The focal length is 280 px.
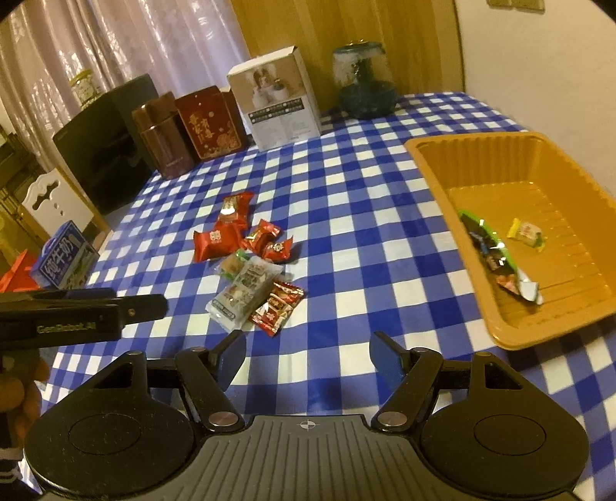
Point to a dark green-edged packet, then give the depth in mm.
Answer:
(487, 243), 225 mm

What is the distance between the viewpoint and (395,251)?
288 millimetres

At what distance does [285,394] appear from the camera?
21.9 cm

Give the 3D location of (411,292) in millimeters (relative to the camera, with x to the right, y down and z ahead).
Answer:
(96, 23, 249)

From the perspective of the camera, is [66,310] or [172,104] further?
[172,104]

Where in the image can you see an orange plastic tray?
[431,162]

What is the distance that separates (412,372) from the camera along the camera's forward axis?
77 millimetres

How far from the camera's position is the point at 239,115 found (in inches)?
22.45

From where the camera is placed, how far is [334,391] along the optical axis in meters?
0.209

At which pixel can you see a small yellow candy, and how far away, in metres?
[525,233], 0.234 metres

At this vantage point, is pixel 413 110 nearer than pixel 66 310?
No

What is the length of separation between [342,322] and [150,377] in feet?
0.632

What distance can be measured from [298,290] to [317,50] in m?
0.553

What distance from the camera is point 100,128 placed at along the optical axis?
63.6cm

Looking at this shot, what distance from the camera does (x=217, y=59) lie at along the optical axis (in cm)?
112.5

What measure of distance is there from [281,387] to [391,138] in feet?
1.426

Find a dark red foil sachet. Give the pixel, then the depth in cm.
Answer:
(277,308), 27.1 cm

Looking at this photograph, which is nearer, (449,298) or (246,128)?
(449,298)

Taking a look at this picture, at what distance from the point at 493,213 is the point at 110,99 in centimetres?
93.0

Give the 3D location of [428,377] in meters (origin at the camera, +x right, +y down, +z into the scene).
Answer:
(0.035, 0.032, 0.074)

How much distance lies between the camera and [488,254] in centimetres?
22.5
